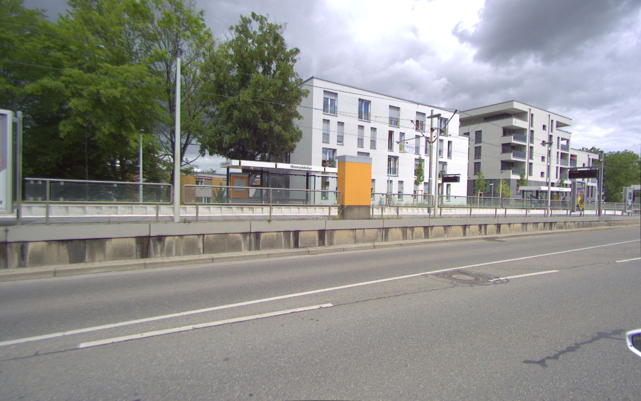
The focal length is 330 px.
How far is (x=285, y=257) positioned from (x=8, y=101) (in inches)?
1024

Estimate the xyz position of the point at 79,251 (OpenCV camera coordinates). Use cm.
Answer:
(-503, 96, 678)

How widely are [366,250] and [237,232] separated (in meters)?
3.78

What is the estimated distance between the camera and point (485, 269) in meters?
7.38

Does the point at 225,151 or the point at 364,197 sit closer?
the point at 364,197

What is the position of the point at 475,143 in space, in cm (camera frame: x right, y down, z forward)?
(2896, -1086, 6220)

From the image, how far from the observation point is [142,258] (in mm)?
7413

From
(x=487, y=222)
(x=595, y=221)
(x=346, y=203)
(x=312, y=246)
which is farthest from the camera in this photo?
(x=595, y=221)

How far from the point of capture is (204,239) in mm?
8138

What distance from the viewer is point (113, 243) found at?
7.12m

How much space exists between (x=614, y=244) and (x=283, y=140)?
17620mm

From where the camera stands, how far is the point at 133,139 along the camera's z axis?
75.2 ft

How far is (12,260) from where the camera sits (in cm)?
626

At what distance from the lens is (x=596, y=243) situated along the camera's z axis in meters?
12.4

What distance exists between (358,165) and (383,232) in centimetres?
244

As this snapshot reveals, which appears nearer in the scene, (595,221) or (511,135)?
(595,221)

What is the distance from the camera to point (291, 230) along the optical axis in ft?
31.2

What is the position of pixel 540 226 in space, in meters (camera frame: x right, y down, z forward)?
(11.87, 1.23, 17.92)

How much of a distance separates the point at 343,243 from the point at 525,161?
205ft

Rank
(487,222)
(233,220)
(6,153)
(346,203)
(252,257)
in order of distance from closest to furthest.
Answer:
(6,153), (252,257), (233,220), (346,203), (487,222)

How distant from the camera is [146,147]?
25.6 metres

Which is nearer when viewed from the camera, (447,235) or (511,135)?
(447,235)

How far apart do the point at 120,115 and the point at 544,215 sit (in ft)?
95.5
